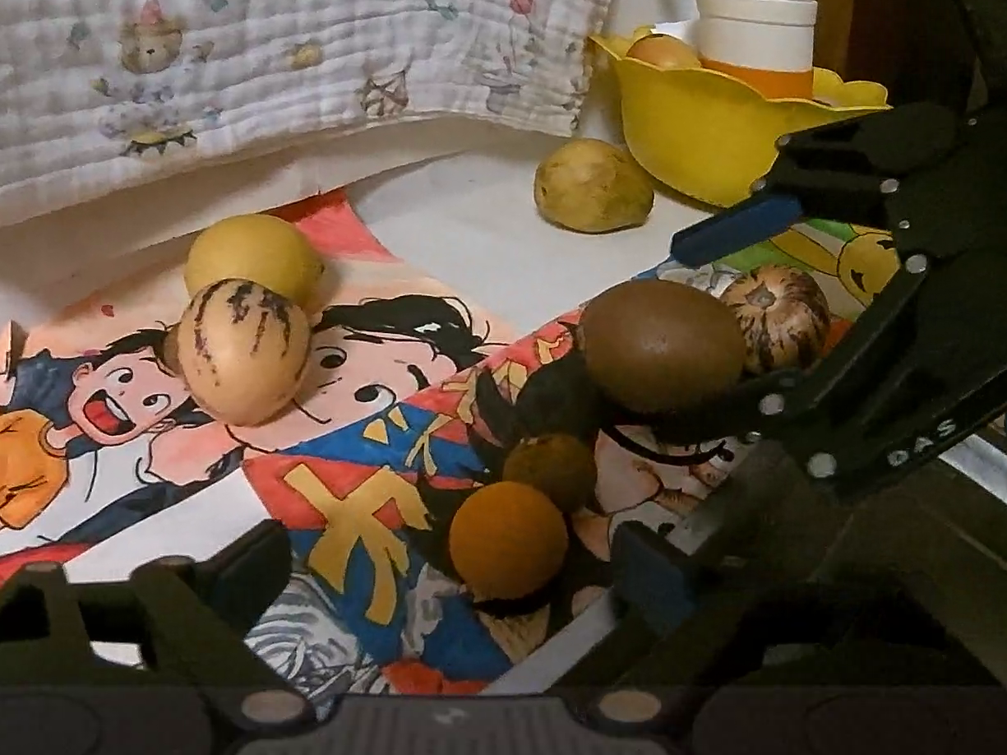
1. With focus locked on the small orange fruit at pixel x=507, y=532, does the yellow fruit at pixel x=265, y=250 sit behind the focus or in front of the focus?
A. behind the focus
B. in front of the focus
A.
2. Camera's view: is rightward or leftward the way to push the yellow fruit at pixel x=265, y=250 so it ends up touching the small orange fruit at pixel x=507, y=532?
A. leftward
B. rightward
B.
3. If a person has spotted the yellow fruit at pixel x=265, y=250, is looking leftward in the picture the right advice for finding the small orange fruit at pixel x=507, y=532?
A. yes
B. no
B.
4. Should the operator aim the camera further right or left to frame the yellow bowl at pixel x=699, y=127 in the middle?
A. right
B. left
A.
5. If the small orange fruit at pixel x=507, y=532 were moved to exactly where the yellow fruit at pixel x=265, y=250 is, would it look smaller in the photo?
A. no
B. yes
B.
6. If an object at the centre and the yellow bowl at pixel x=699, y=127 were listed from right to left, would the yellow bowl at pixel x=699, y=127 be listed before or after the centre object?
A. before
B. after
A.
